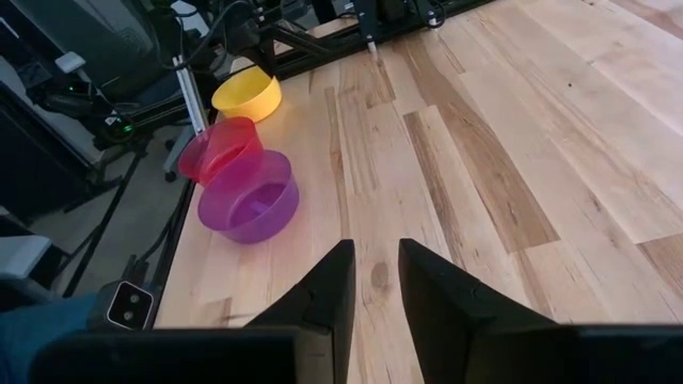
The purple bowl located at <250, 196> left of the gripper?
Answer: Yes.
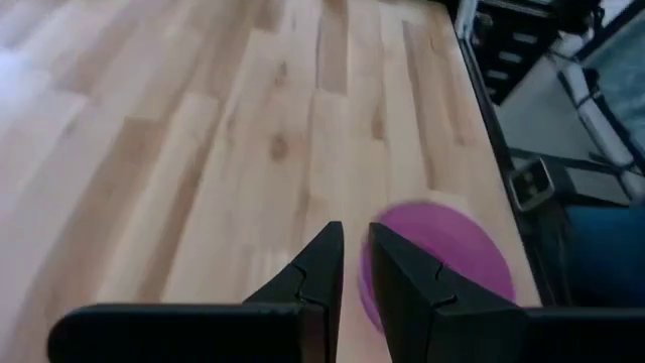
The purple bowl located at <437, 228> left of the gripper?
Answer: No.
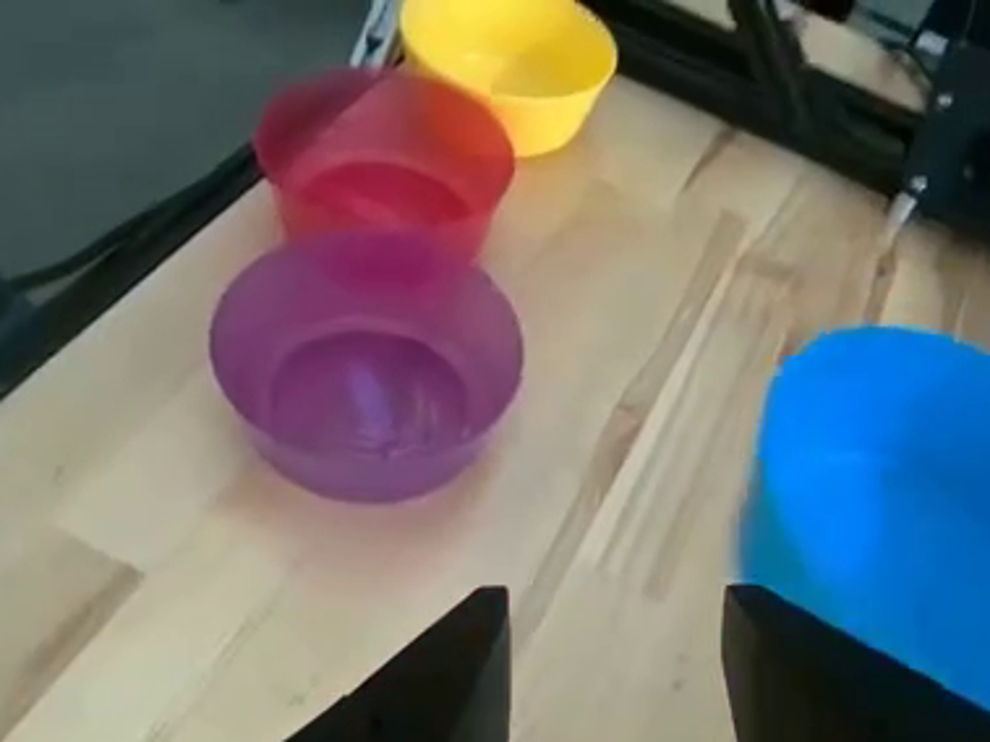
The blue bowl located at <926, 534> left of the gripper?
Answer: No.
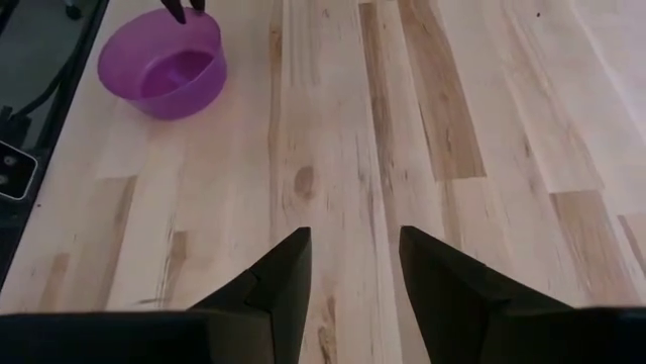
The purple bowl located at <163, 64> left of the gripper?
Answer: Yes.
